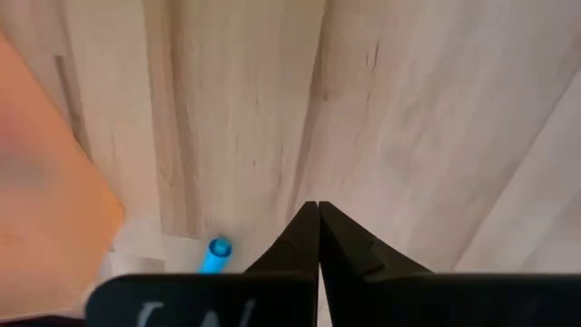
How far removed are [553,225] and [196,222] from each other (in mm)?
259

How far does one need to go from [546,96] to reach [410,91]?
0.075 meters

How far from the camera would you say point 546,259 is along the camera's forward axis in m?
0.225

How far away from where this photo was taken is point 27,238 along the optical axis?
0.239 metres

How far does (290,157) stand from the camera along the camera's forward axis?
0.190m

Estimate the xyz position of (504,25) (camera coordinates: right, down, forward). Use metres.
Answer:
(0.106, -0.071, 0.146)

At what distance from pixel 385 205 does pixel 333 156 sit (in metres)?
0.055

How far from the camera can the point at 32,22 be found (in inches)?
6.13

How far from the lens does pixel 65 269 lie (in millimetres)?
220

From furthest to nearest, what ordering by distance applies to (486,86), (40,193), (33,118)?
(40,193) → (33,118) → (486,86)

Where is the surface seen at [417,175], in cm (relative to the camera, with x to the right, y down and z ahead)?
(8.1, 0.6, 19.2)

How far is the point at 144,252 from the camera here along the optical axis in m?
0.241

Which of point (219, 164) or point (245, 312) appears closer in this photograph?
point (245, 312)

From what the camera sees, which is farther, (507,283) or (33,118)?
(33,118)

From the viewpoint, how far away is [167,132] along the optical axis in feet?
0.606

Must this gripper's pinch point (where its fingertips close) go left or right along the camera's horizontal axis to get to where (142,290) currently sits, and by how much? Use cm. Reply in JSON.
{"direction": "left", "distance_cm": 2.8}

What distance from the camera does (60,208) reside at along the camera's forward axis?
21.9cm

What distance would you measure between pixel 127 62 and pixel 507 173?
242 mm

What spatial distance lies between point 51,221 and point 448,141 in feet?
0.966

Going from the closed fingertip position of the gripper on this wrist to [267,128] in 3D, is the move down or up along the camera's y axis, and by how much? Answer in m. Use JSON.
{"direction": "up", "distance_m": 0.042}

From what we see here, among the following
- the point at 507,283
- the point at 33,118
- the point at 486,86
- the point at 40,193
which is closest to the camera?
the point at 507,283

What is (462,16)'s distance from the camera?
0.145m

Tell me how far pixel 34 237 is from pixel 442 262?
0.331 meters

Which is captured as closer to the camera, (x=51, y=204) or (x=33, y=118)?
(x=33, y=118)

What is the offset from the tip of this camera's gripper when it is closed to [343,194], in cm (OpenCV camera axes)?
(2.5, 0.1, 9.3)

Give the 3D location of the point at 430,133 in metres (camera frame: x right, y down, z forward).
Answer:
(0.083, -0.020, 0.177)

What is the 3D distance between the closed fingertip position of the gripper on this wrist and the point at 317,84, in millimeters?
86
